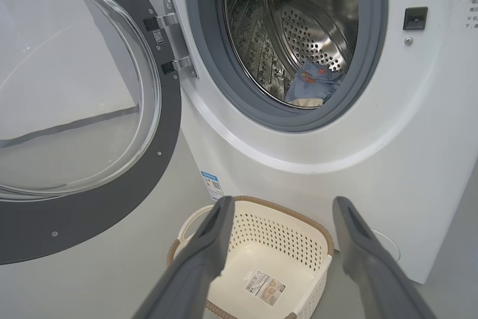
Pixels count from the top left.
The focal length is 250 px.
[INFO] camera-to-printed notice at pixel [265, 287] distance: 51.3cm
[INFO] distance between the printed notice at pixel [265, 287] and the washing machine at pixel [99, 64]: 50.5cm
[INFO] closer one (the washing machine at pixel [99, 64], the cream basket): the washing machine
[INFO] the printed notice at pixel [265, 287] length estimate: 7.2cm
